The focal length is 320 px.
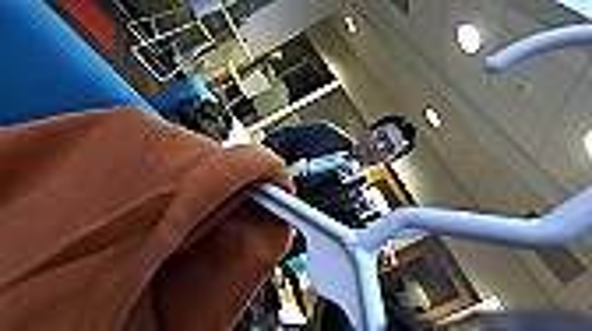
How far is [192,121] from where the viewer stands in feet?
6.003

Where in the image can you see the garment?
(114, 220)

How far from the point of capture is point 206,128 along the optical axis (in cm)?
187.2
